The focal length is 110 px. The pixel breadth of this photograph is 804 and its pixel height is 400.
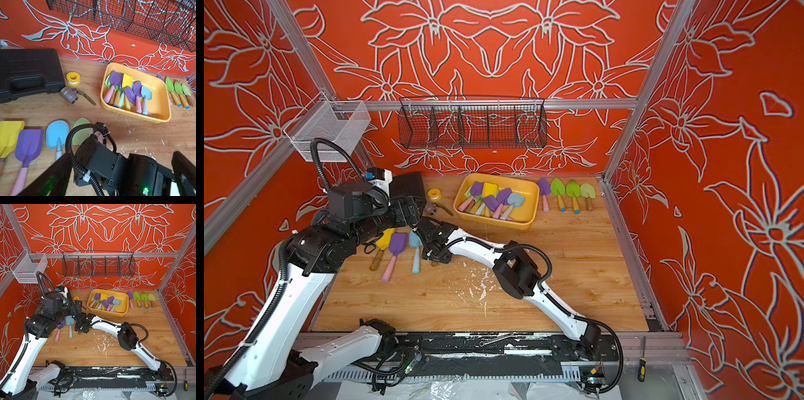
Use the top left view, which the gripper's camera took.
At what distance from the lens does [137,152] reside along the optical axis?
0.447 meters

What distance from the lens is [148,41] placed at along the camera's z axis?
541 millimetres

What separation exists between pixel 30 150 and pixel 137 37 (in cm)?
61.7

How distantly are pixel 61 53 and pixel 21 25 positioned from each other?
0.561 feet

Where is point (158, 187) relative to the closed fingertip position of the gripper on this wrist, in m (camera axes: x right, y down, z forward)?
(0.074, 0.085, 0.066)

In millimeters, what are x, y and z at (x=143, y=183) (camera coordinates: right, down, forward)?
(71, 124, 162)

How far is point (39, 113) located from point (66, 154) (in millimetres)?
414

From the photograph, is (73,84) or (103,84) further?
(73,84)

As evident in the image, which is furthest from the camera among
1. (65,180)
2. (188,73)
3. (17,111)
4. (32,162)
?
(188,73)

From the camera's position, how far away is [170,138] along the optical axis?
1.619ft

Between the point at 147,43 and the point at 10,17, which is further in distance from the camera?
the point at 147,43

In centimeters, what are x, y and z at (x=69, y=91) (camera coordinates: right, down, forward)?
(-10.8, -2.4, 47.7)

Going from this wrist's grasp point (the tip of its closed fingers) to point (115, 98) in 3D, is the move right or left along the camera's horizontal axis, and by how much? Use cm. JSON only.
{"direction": "right", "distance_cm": 6.5}

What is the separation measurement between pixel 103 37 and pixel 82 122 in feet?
1.270

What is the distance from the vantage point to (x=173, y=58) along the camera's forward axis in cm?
62.6

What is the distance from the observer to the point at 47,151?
41.8 cm

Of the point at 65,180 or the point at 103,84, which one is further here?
the point at 103,84

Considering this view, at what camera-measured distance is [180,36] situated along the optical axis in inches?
18.67

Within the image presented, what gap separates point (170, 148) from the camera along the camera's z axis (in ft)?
1.549

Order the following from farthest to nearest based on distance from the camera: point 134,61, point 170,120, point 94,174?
point 134,61
point 170,120
point 94,174

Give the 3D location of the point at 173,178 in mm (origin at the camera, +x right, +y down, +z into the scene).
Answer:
(124, 125, 164)

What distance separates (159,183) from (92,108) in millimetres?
374

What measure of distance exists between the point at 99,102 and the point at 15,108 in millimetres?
305

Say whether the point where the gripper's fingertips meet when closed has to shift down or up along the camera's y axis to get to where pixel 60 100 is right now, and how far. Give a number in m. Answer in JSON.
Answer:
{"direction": "up", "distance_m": 0.037}

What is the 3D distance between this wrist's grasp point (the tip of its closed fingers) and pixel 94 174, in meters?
0.123

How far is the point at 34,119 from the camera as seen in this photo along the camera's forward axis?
0.458 metres

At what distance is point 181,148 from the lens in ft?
1.571
